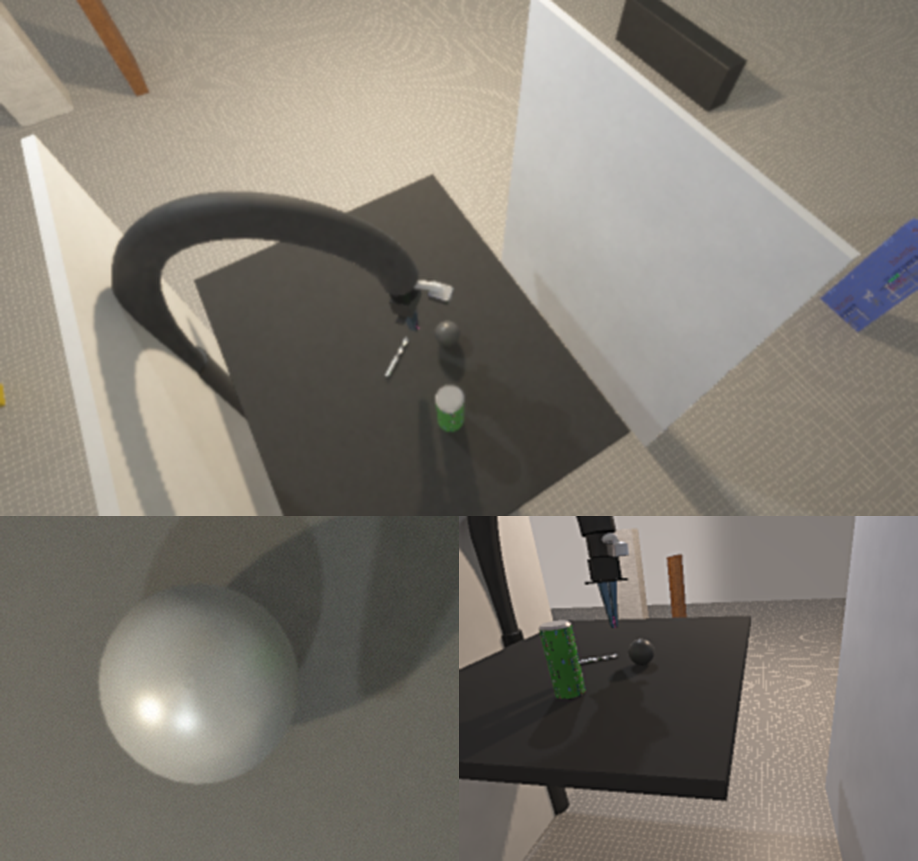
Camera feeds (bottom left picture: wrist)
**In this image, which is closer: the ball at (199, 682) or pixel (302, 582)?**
I'd say the ball at (199, 682).

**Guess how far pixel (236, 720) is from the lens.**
The camera is 17 cm from pixel (236, 720).

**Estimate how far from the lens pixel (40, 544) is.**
23 cm or so.

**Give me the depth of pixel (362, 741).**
22 cm, roughly.

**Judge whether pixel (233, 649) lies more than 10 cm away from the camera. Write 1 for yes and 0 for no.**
1

